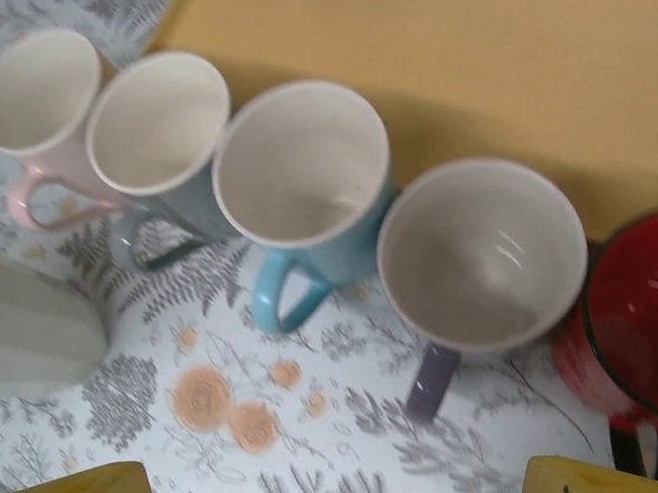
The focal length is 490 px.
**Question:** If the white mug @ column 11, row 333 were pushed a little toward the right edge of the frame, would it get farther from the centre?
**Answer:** No

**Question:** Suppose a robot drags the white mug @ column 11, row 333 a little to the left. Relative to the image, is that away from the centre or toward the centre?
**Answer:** Away from the centre

